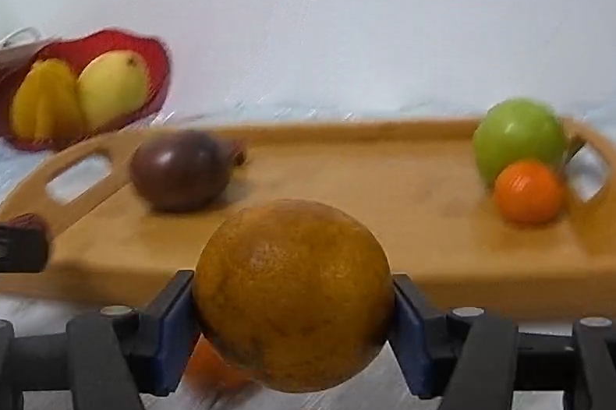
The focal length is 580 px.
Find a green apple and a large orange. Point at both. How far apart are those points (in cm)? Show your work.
Green apple: at (518, 129), depth ≈ 31.4 cm
Large orange: at (293, 291), depth ≈ 11.2 cm
Gap in the image plane ≈ 13.3 cm
Depth gap = 31.4 - 11.2 = 20.2 cm
Distance = √(gap in the image plane² + depth gap²) = √(13.3² + 20.2²) = 24.2 cm
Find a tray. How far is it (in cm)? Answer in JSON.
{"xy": [406, 178], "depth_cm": 37.9}
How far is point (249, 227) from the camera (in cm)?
12.2
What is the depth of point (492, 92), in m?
0.753
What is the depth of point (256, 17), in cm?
79.3
